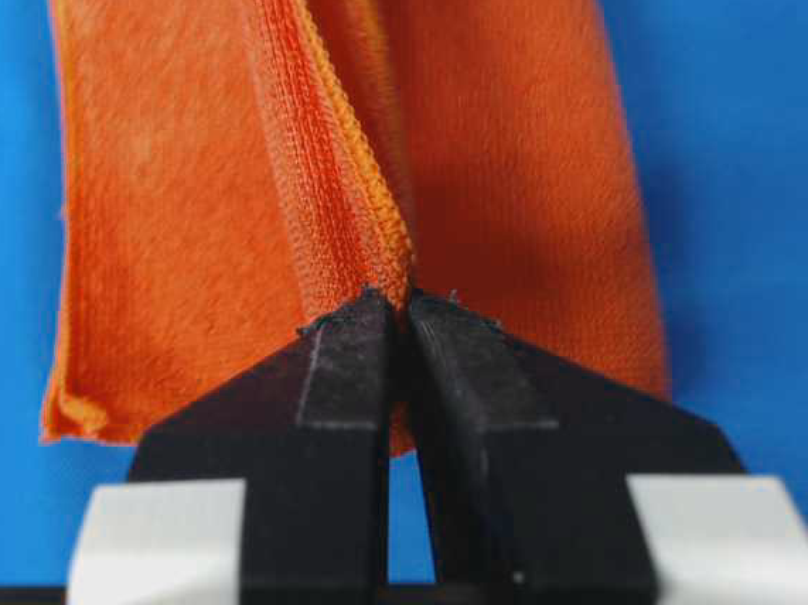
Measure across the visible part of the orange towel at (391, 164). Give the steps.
Physical size ≈ 14.2 cm
Edges: (65, 194), (627, 144)
Size in the image = sqrt((627 - 65)^2 + (194 - 144)^2) = 564 px
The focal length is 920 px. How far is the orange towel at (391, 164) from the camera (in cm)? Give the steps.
Depth = focal length * physical size / size in the image = 920 * 14.2 / 564 = 23.2 cm
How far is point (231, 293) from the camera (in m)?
0.226
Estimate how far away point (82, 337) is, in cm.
22.8
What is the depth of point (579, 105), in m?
0.222
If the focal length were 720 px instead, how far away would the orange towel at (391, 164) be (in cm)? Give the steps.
Depth = focal length * physical size / size in the image = 720 * 14.2 / 564 = 18.1 cm
